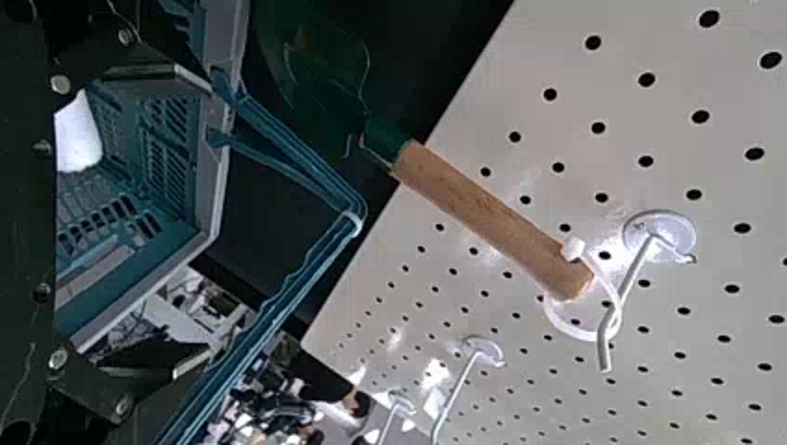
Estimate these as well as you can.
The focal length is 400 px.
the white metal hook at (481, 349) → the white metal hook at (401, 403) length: 0.180 metres.
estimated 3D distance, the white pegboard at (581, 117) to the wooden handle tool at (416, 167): 0.095 metres.
